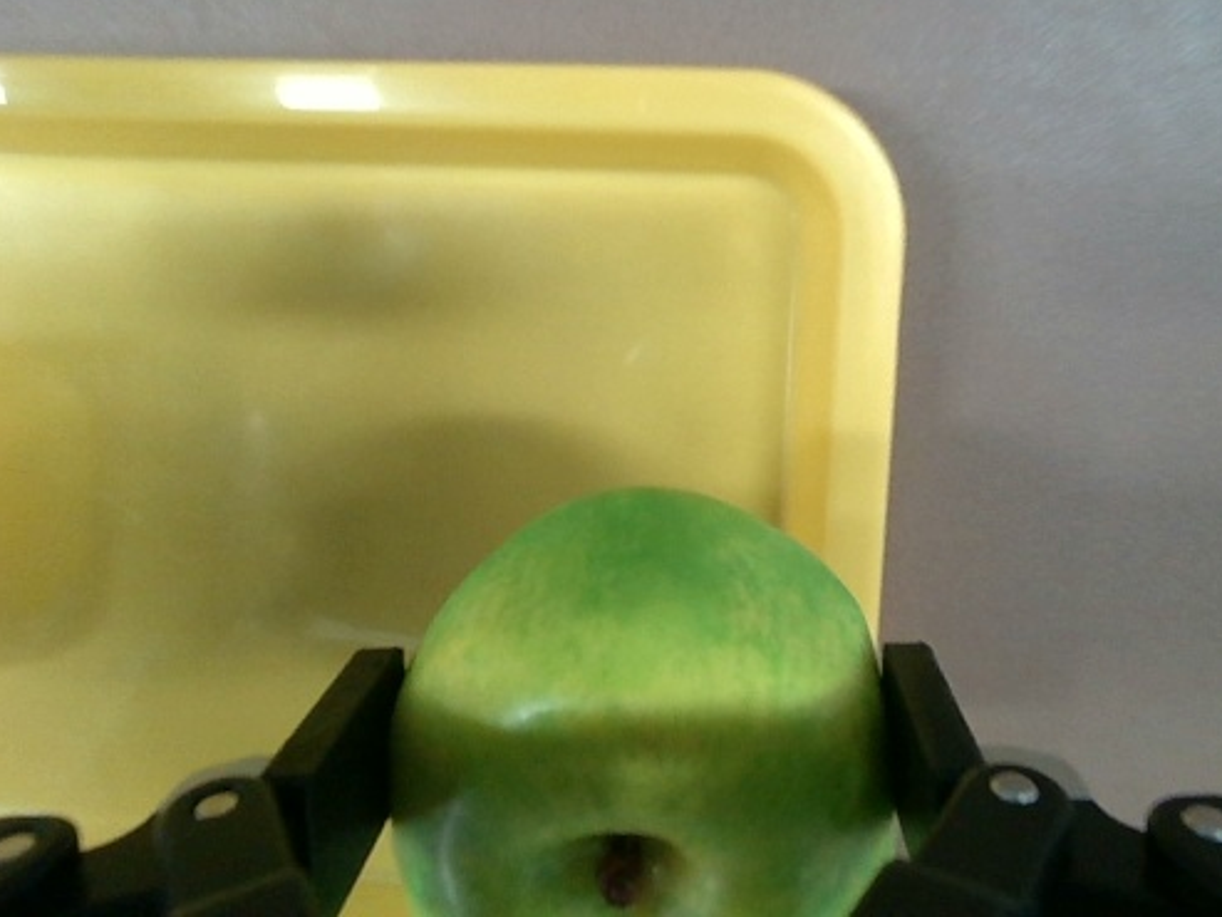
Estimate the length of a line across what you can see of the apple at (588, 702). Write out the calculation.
Actual span ≈ 7.0 cm
Opposite edges: (397, 702), (883, 702)
Span in the image = 883 - 397 = 486 px
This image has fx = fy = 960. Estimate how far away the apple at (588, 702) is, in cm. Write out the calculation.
Depth = focal length * actual span / span in the image = 960 * 7.0 / 486 = 13.8 cm
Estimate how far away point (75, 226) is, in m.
0.263
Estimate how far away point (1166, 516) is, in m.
0.254
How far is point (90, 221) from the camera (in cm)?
26.2
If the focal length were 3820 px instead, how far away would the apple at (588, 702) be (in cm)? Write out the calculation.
Depth = focal length * actual span / span in the image = 3820 * 7.0 / 486 = 55.0 cm
